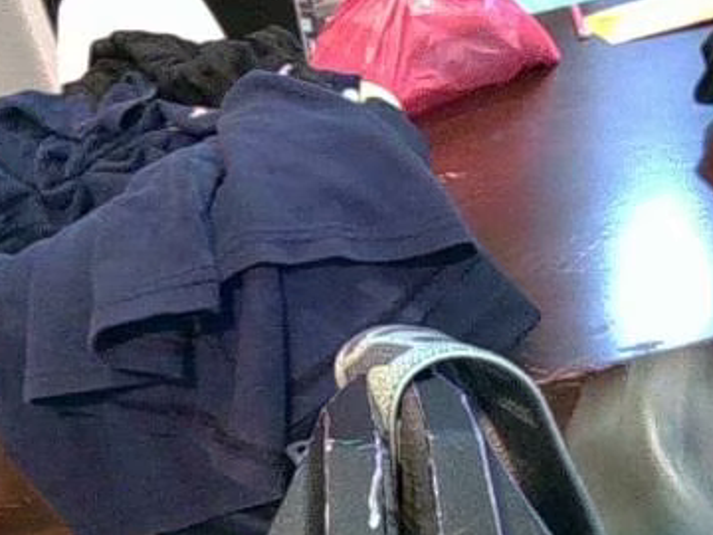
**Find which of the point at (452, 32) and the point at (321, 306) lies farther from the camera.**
point at (452, 32)

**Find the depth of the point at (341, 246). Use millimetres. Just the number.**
335

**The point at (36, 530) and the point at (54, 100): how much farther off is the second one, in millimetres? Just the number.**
176

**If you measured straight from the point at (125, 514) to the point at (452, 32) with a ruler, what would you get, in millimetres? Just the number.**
503

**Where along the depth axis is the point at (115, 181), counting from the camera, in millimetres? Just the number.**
482

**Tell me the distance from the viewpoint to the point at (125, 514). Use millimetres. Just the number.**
344

